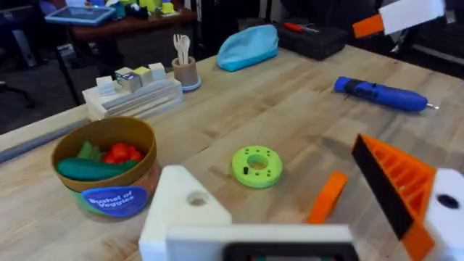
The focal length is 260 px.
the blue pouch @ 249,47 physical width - 9.9cm.
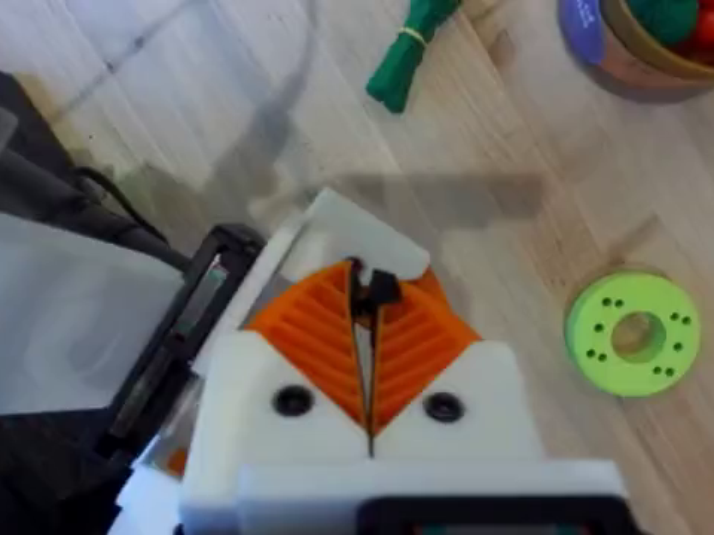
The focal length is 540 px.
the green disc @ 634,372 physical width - 9.1cm.
